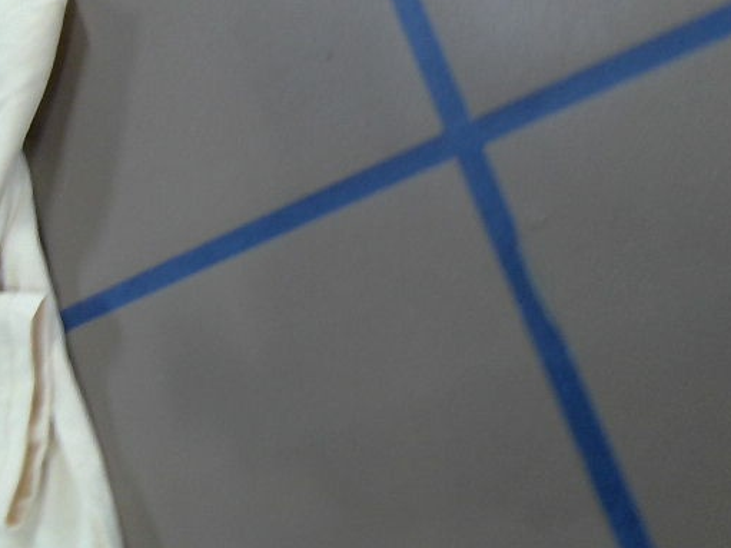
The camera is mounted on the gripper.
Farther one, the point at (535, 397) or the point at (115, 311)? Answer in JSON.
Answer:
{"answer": "point at (115, 311)"}
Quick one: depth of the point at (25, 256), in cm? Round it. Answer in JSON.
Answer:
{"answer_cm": 28}
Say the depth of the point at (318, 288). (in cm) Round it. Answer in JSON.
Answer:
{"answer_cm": 24}
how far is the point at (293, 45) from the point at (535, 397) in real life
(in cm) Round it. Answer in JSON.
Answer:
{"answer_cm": 16}
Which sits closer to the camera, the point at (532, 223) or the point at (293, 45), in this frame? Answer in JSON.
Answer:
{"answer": "point at (532, 223)"}
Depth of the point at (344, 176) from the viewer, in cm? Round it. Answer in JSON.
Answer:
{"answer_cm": 24}
